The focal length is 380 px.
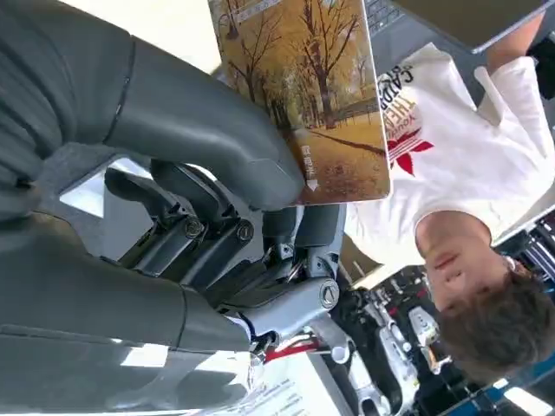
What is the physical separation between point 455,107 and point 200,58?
573 millimetres

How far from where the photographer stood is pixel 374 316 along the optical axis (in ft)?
6.994

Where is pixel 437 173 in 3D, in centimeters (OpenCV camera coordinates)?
(34.2, -7.3, 77.8)

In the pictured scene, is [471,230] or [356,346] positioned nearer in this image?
[471,230]

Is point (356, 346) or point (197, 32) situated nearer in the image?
point (197, 32)

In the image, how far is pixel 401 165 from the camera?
823mm

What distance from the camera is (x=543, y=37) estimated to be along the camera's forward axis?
2.648 meters

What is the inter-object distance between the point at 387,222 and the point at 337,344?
107.5cm

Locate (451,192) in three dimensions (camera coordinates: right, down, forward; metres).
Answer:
(0.364, -0.032, 0.759)

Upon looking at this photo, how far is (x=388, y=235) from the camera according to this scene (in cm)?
86.7

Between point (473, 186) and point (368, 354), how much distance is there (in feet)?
4.352

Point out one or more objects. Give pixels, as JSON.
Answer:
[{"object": "card", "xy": [304, 86]}]

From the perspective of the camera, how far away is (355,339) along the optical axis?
1.891 meters

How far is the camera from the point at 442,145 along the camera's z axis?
0.778 m

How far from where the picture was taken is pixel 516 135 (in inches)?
27.58

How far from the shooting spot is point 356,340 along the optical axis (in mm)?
1891

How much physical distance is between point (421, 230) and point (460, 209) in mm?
93
